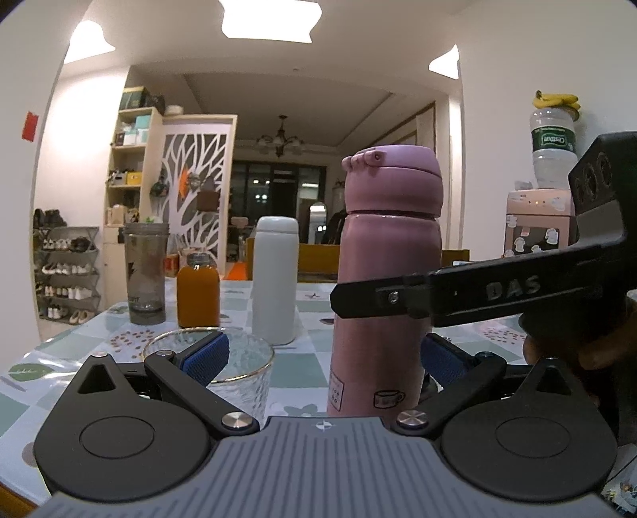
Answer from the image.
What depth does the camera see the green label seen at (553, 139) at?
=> 0.7 meters
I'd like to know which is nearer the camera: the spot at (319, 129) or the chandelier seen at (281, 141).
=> the chandelier seen at (281, 141)
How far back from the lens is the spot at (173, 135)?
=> 2.7 meters
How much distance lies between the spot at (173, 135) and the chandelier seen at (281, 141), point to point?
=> 2.1 meters
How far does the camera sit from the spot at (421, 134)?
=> 3.8 meters
